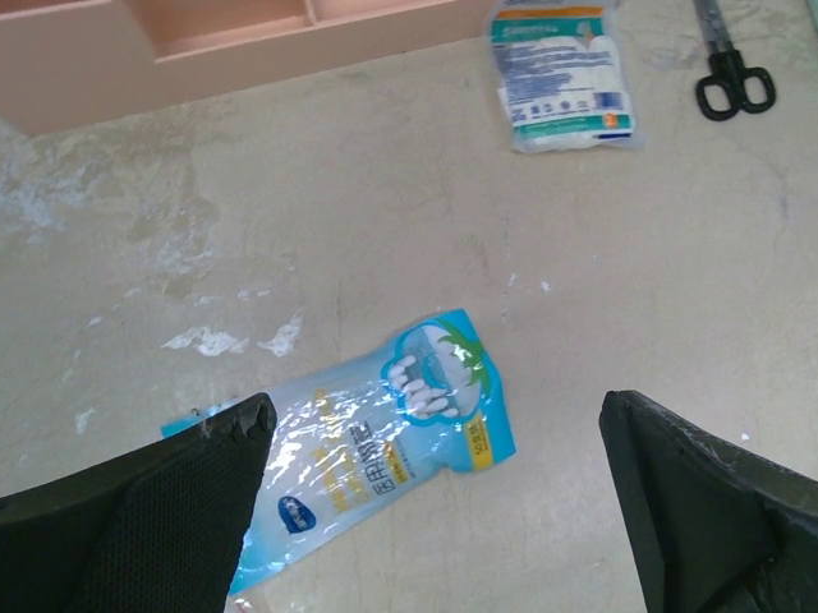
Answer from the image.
Tell me how much farther the gripper must advance to line up with the white printed packet at (565,96). Answer in inches. Answer in JSON.
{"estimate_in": 9.7}
Exercise: find the lateral displacement from the fingertips to the white printed packet at (565,96). Answer in inches. Answer in JSON. Positive means right.
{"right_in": 2.5}
